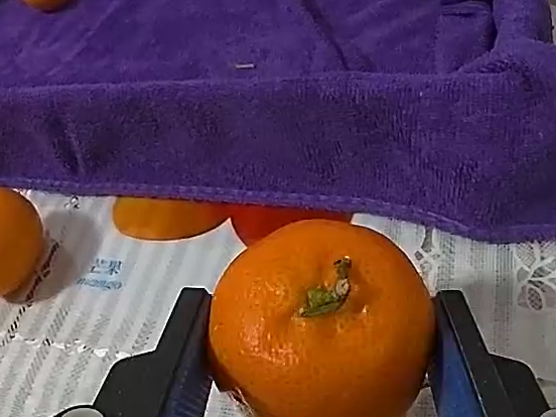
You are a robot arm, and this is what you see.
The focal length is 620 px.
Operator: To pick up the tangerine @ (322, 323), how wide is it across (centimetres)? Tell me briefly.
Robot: I'd estimate 4.1 cm.
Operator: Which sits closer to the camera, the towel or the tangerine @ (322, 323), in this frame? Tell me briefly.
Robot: The tangerine.
